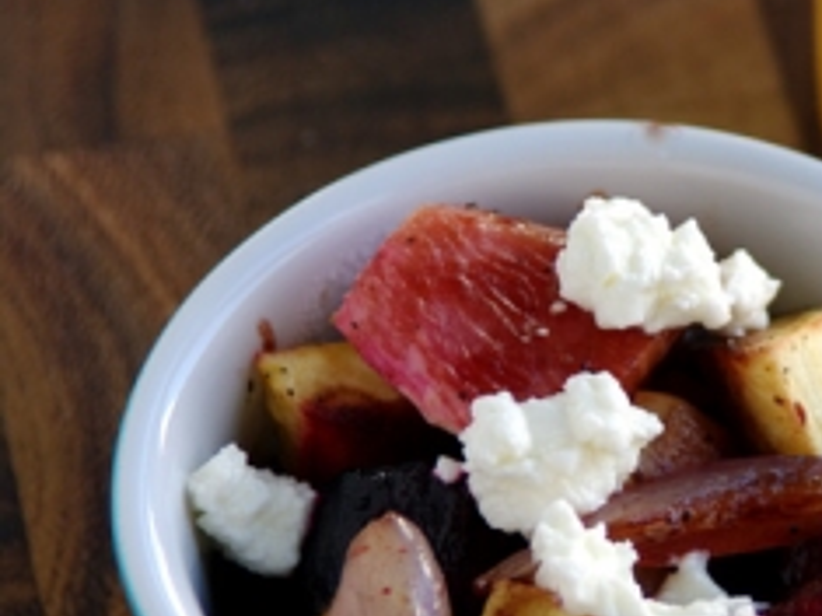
the crumbled goat cheese at (617, 589) depth (from camera) (centimetres): 35.0
the sliced red beet at (480, 316) measured width (centimetres): 2.1
point-to-point distance the crumbled goat cheese at (617, 589)–the white interior of ramekin at (732, 215) (centimetres): 5.8
